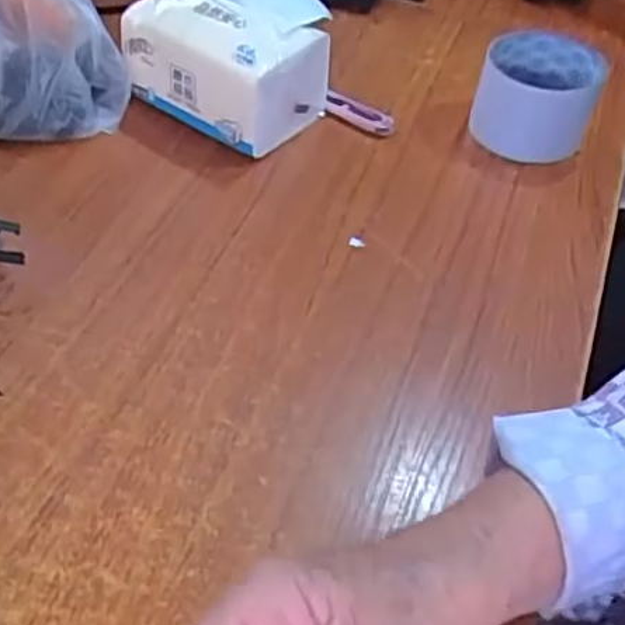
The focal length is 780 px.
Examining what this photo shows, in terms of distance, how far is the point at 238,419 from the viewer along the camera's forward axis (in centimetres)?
41.7

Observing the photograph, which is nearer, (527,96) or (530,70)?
(527,96)

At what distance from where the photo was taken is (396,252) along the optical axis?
19.99 inches

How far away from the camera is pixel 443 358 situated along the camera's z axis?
0.456 m

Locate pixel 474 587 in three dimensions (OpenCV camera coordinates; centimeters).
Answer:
(5.3, 9.1, 26.5)

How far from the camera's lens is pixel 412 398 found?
0.438 metres

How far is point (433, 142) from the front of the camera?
592 millimetres

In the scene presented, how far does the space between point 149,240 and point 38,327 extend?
93 mm

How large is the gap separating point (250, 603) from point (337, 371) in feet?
0.693

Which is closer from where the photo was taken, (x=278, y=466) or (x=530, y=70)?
(x=278, y=466)

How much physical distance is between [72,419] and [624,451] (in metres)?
0.263

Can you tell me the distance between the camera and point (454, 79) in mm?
654

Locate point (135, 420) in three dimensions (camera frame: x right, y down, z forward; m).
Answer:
(-0.093, 0.057, 0.409)

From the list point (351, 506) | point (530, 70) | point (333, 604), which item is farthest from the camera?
point (530, 70)

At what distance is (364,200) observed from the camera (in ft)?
1.785

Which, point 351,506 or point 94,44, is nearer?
point 351,506

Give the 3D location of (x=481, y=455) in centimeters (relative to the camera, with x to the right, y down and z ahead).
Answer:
(8.7, 7.4, 41.7)

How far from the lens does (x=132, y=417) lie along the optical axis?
410 mm

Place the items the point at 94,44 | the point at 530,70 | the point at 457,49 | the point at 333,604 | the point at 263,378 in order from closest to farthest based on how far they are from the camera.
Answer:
the point at 333,604
the point at 263,378
the point at 94,44
the point at 530,70
the point at 457,49

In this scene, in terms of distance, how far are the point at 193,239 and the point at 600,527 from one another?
0.986 ft

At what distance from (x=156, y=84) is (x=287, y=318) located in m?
0.221

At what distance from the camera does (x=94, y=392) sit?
418mm

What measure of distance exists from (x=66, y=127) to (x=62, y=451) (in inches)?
10.12
